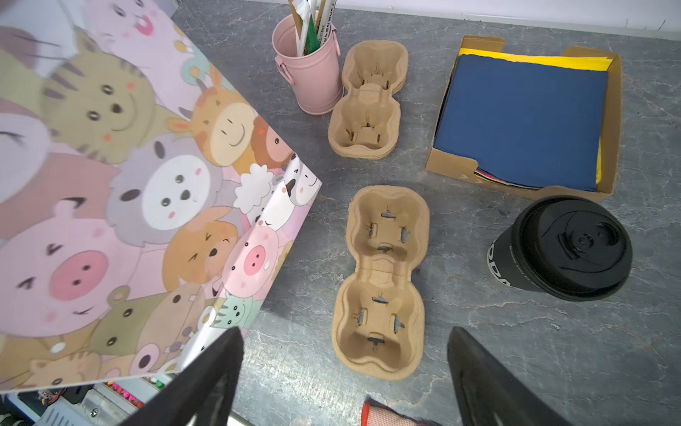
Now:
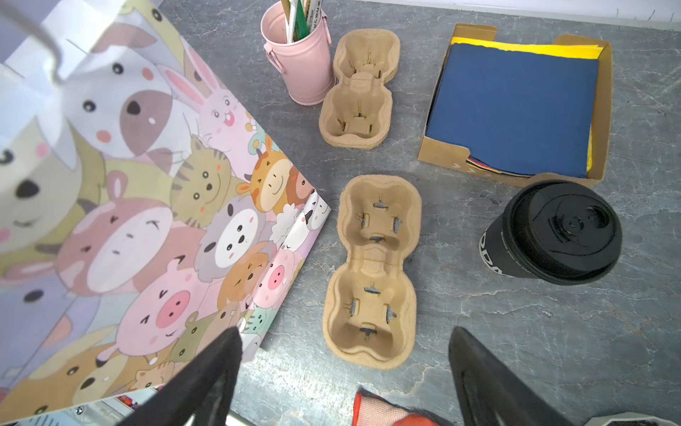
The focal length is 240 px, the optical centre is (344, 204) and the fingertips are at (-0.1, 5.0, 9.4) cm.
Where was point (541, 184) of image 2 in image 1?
[550, 199]
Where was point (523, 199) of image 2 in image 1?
[532, 214]
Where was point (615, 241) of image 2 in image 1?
[625, 259]
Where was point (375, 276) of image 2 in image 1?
[383, 286]
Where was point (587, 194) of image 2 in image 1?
[597, 211]
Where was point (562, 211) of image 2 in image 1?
[571, 227]
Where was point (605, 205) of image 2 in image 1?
[615, 222]
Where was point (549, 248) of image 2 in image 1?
[559, 265]
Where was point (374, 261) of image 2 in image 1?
[382, 271]
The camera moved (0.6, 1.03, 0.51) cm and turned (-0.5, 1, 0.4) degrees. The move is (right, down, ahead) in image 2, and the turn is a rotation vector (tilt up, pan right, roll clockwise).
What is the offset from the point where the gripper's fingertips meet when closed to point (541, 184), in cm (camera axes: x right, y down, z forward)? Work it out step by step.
Same point in image 1: (550, 199)
Lens distortion: small, but non-square pixels can throw off triangulation
Depth by eye ~ 22.9 cm
Right of the camera = (x - centre x) * depth / focal length = (541 - 344) * 22.9 / 240 = 18.8 cm
Down from the camera = (y - centre y) * depth / focal length = (184 - 204) * 22.9 / 240 = -1.9 cm
Offset = (right, down, depth) - fingertips = (18.8, -1.9, 22.9) - (-0.1, 5.0, 9.4) = (18.9, -6.9, 13.5) cm
Between the fingers? no
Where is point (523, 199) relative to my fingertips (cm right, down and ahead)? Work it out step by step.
Same point in image 1: (532, 214)
Lens distortion: small, but non-square pixels can throw off triangulation
Depth by eye ~ 22.6 cm
Right of the camera = (x - centre x) * depth / focal length = (523 - 344) * 22.6 / 240 = 16.9 cm
Down from the camera = (y - centre y) * depth / focal length = (199 - 204) * 22.6 / 240 = -0.5 cm
Offset = (right, down, depth) - fingertips = (16.9, -0.5, 22.6) - (-0.1, 5.0, 9.4) = (17.0, -5.5, 13.2) cm
Between the fingers? no
